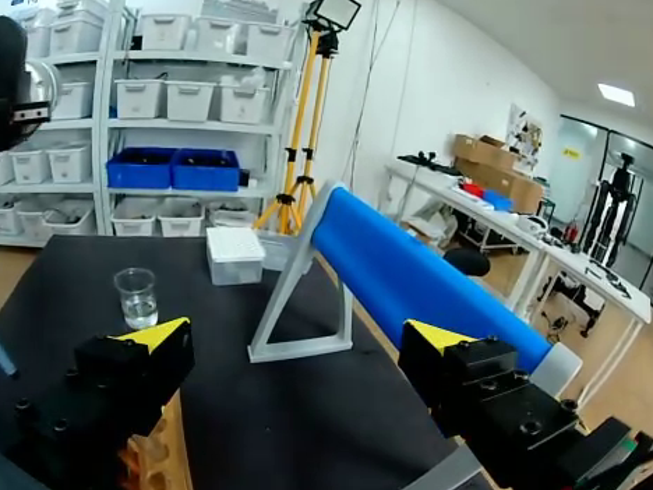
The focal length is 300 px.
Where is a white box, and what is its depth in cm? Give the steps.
Location: (235, 253)
Edge pixels: (208, 256), (264, 256)
Size in the image = 264 − 208 = 56 px
Physical size ≈ 10.8 cm
Distance = focal length × physical size / size in the image = 300 × 10.8 / 56 = 57.9 cm
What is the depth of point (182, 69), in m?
1.785
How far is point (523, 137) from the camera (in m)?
3.266
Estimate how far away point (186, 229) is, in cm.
180.1
